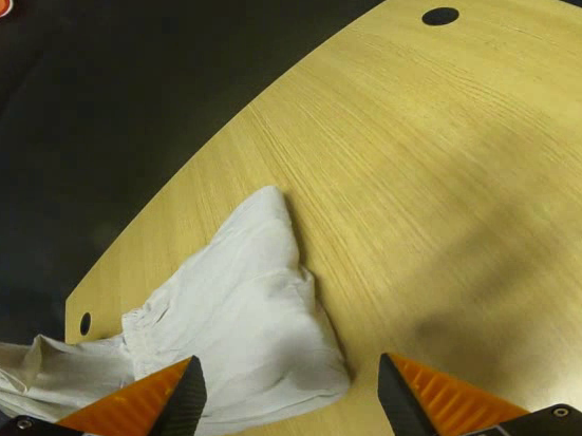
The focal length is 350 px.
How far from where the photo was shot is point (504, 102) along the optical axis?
25.4 cm

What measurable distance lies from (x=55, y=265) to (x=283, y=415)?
0.61 metres

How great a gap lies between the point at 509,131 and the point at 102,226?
0.66 m

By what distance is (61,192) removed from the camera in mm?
485

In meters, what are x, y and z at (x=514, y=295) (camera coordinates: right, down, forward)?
(0.154, 0.059, 0.190)

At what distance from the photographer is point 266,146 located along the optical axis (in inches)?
17.70

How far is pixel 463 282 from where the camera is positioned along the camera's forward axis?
0.22 m

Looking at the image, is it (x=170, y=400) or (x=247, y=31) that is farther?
(x=247, y=31)

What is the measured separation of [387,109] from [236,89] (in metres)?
0.27

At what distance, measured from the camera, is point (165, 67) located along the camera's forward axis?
0.42 metres

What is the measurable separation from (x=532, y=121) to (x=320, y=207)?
228mm

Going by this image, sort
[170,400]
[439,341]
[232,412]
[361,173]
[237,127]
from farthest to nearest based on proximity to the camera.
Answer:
[237,127] → [361,173] → [232,412] → [439,341] → [170,400]

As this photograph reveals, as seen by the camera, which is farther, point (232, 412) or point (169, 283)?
point (169, 283)

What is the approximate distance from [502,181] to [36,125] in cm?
58.3

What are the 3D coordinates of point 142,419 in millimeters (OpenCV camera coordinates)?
(-48, 74, 83)

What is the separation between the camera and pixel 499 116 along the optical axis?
253 mm

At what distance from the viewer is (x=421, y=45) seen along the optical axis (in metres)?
0.35

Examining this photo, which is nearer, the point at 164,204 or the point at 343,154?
the point at 343,154

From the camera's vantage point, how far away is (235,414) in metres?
0.25

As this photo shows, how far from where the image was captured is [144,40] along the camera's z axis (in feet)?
1.22

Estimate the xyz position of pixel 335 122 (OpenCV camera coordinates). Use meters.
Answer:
(0.053, -0.128, 0.385)

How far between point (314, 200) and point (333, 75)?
0.22 m

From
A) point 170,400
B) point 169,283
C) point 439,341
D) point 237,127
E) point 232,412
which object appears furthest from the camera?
point 237,127
